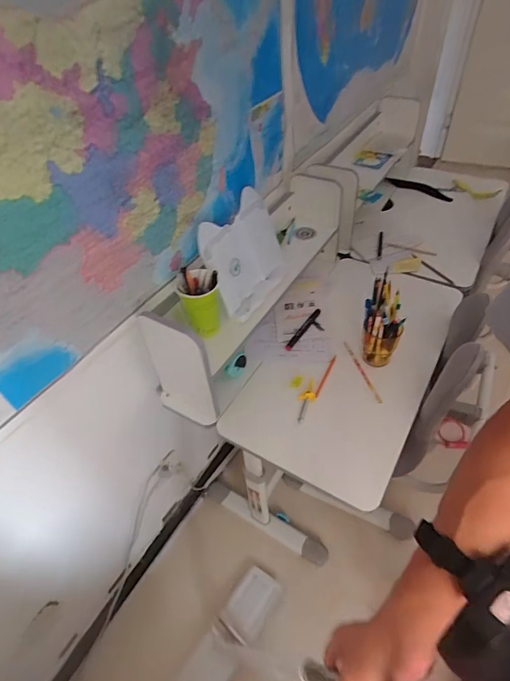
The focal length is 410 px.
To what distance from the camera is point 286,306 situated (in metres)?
1.089

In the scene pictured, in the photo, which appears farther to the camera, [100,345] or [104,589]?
[104,589]

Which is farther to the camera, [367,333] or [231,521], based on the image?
[231,521]

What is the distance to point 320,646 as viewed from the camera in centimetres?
105.9

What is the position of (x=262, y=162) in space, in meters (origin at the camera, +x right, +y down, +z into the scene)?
(0.019, -0.462, 1.058)

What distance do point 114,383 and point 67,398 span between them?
0.109 metres

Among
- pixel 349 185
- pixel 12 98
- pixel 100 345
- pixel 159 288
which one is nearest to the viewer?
pixel 12 98

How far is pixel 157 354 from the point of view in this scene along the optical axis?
3.232 feet

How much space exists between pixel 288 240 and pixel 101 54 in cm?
68.5

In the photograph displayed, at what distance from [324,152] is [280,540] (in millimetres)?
1304

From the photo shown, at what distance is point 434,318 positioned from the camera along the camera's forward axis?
3.606 ft

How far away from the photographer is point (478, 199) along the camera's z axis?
4.763 ft

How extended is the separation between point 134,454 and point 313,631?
0.677m

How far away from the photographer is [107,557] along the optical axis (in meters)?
1.141

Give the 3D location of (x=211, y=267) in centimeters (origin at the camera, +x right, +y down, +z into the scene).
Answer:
(-8.7, -14.6, 81.4)

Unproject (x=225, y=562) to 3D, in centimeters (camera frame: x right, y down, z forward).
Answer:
(-8.9, 66.8, 122.6)

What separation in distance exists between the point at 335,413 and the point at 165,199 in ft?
1.816

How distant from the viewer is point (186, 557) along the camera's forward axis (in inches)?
47.81

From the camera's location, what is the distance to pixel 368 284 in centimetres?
116.0

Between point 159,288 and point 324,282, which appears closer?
point 159,288

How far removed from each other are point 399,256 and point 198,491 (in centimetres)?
97.7

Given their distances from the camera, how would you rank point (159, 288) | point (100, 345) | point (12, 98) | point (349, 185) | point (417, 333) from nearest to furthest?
point (12, 98) < point (100, 345) < point (159, 288) < point (417, 333) < point (349, 185)

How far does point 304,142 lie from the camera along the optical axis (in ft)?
4.223
